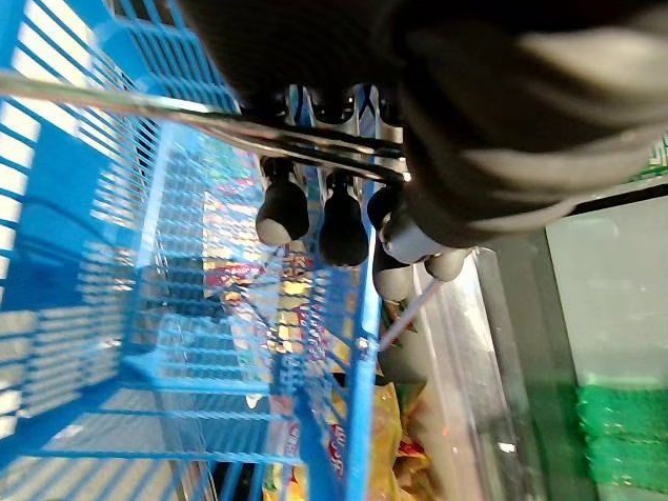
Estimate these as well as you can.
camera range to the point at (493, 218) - 7.0 cm
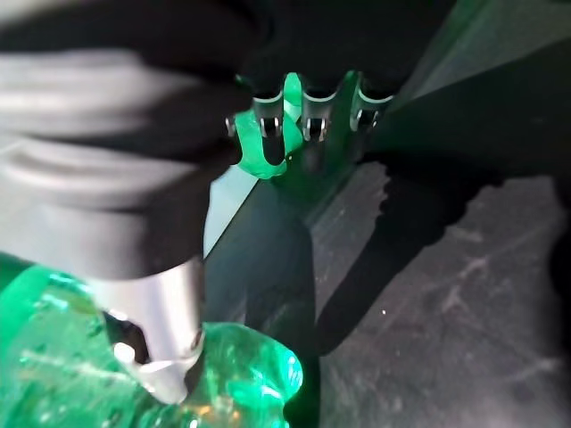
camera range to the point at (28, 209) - 6.7 cm
